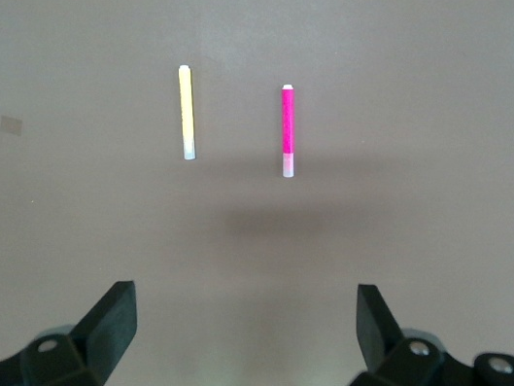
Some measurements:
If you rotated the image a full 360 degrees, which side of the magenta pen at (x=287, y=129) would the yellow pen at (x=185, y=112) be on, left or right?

left

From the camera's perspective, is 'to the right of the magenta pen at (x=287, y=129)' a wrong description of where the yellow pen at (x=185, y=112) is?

yes

